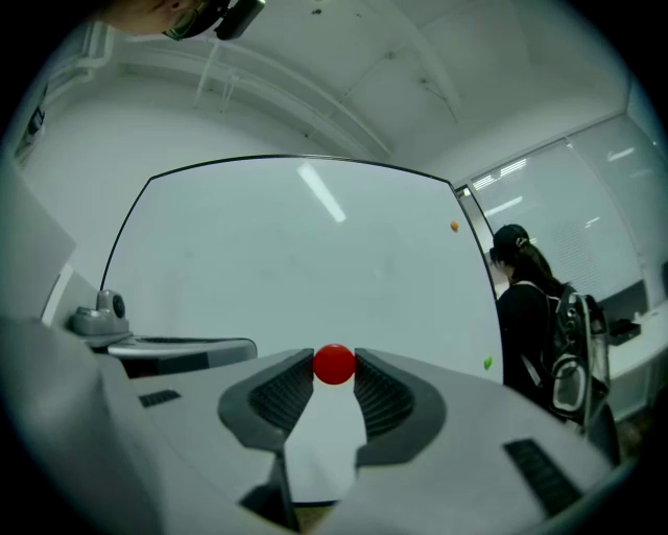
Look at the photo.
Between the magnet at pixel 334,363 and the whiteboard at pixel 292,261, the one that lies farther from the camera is the whiteboard.
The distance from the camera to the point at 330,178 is 40.5 cm.
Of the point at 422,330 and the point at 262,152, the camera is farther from the point at 262,152.
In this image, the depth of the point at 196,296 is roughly 24.9 cm.
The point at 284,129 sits 147.4 cm from the camera.
